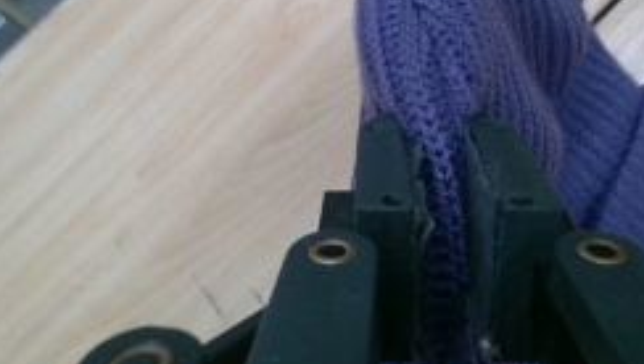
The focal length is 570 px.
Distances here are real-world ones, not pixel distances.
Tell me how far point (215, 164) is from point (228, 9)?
0.116 metres

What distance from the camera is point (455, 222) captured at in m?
0.094

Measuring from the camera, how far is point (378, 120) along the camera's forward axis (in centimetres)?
10.6

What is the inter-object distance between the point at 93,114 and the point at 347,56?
180 millimetres

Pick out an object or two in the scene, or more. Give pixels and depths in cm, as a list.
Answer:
- knit (450,51): 11.1 cm

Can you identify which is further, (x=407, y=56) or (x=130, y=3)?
(x=130, y=3)

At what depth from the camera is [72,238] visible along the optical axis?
1.208 feet

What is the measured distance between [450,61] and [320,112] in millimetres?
228

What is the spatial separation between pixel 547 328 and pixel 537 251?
0.034 ft

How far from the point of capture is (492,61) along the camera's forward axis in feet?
0.385

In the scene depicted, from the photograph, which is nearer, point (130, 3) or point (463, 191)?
point (463, 191)

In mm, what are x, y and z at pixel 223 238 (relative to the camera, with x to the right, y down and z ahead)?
(-54, 31, 330)

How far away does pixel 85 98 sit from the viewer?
0.408 metres

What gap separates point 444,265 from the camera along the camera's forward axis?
94mm

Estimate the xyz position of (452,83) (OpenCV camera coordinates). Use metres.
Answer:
(0.025, -0.019, 0.108)

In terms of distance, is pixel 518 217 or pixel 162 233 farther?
pixel 162 233

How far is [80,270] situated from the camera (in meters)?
0.358

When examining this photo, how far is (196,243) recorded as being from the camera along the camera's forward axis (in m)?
0.335
